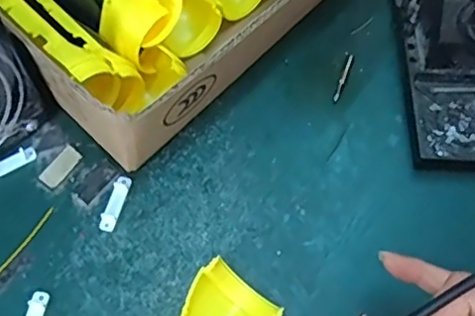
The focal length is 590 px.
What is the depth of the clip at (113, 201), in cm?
38.5
